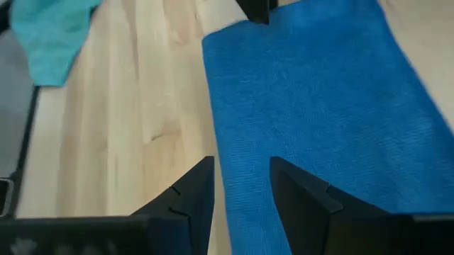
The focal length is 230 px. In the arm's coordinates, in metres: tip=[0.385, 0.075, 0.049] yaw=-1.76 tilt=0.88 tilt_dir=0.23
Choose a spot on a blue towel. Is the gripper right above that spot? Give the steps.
Blue towel: at (319, 106)
Going straight down, the gripper lands at: (277, 184)
Gap right in the image ≈ 0.035 m
Gap up in the image ≈ 0.052 m
Image right, in the arm's axes = (cos(yaw), sin(yaw)) = (cos(-1.76), sin(-1.76)) = (-0.188, -0.982)
Image up, in the arm's axes = (-sin(yaw), cos(yaw)) = (0.982, -0.188)
Move = gap right × image right + gap up × image up = 0.035 × (-0.188, -0.982) + 0.052 × (0.982, -0.188) = (0.044, -0.044) m
New position = tip + move = (0.385, 0.075) + (0.044, -0.044) = (0.429, 0.031) m
Distance to move = √(0.044² + (-0.044)²) = 0.062 m
Lined up (within 0.02 m)? 0.062 ≥ 0.02, so no
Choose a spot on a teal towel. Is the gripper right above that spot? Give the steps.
Teal towel: at (50, 32)
Going straight down, the gripper lands at: (277, 184)
Gap right in the image ≈ -0.339 m
Gap up in the image ≈ 0.263 m
Image right, in the arm's axes = (cos(yaw), sin(yaw)) = (cos(-1.76), sin(-1.76)) = (-0.188, -0.982)
Image up, in the arm's axes = (-sin(yaw), cos(yaw)) = (0.982, -0.188)
Move = gap right × image right + gap up × image up = -0.339 × (-0.188, -0.982) + 0.263 × (0.982, -0.188) = (0.322, 0.283) m
New position = tip + move = (0.385, 0.075) + (0.322, 0.283) = (0.707, 0.358) m
Distance to move = √(0.322² + 0.283²) = 0.429 m
Lined up (within 0.02 m)? 0.429 ≥ 0.02, so no
